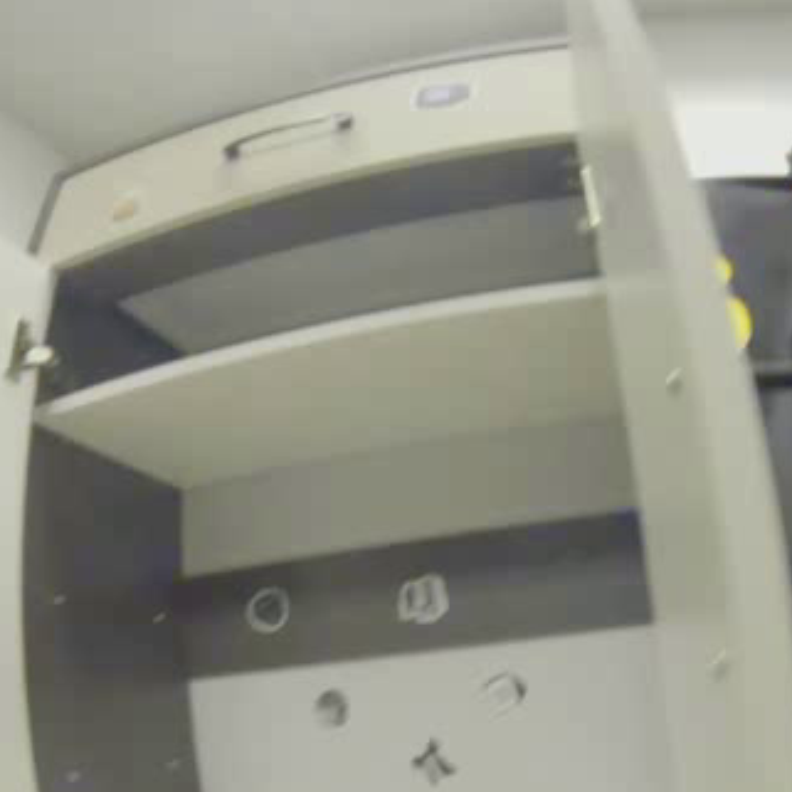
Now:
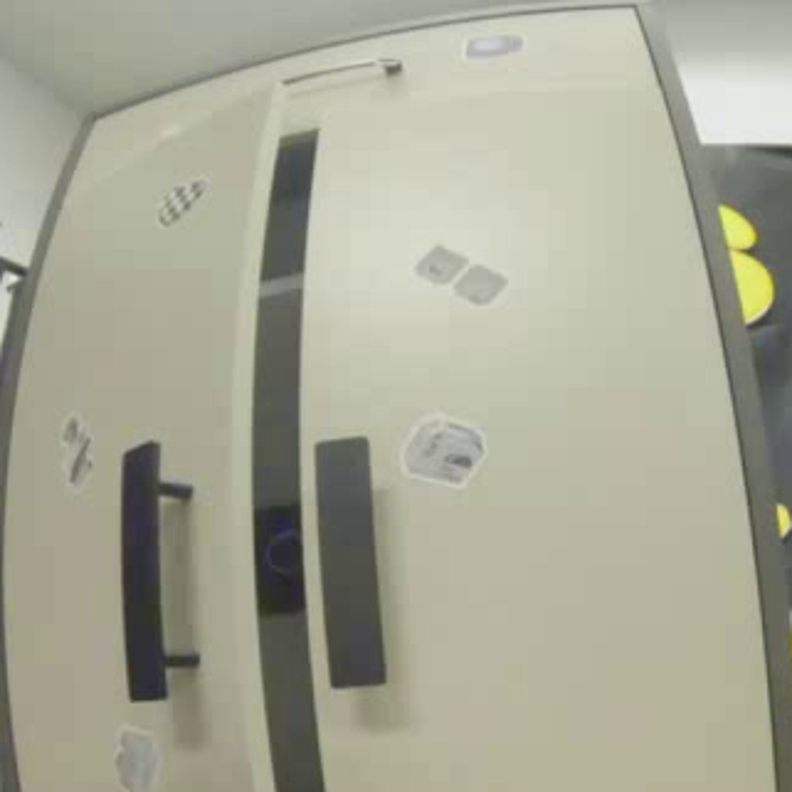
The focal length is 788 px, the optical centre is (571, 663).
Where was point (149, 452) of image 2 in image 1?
moved
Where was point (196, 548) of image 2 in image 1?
moved
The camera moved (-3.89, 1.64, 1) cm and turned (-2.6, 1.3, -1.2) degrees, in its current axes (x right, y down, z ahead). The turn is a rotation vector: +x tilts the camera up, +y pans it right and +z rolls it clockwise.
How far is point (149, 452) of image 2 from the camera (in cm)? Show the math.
Match in image 1: it moved, so can't triangulate
Depth ≈ 38.1 cm
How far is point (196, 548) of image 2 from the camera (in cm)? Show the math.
Match in image 1: it moved, so can't triangulate
Depth ≈ 38.0 cm
